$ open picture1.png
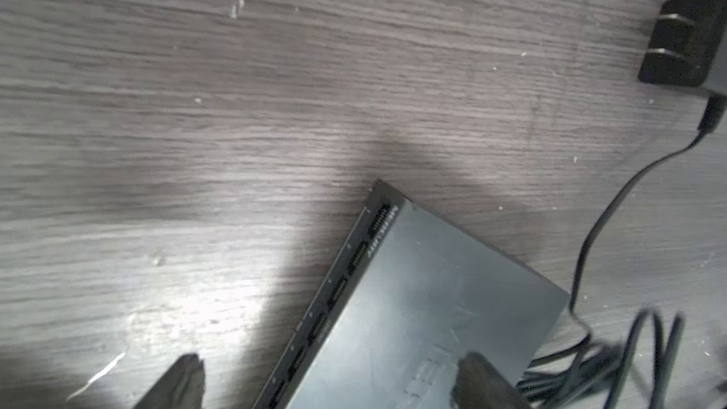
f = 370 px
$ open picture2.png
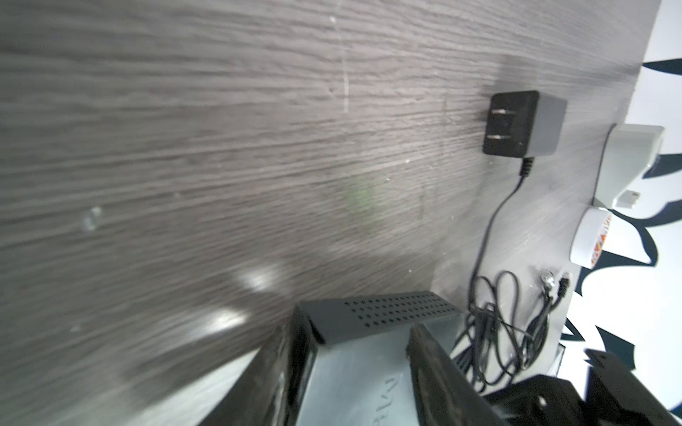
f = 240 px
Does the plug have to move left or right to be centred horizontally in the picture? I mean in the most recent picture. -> Left
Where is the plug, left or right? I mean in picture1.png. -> Right
